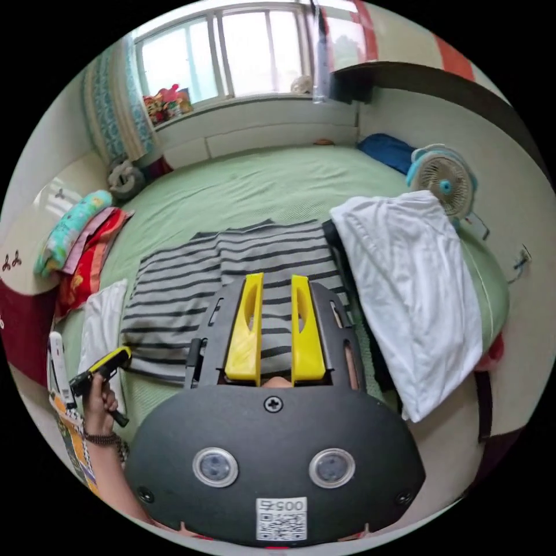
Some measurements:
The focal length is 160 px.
Seen from the camera, of the spot at (374,213) and the spot at (158,311) the further one is the spot at (158,311).
The distance from the spot at (229,169) to the spot at (158,311) is 0.77 m.
Taking depth into account, the spot at (195,156) and the spot at (374,213) are 1.24 m apart.
The spot at (384,230) sits 0.20 m from the camera.
Taking the spot at (315,258) as the reference, the spot at (195,156) is farther away by 0.53 m.
Checking the spot at (373,367) against the spot at (229,169), the one with less depth is the spot at (373,367).
A straight line from the spot at (315,258) to the spot at (373,367) would be 0.22 m long.
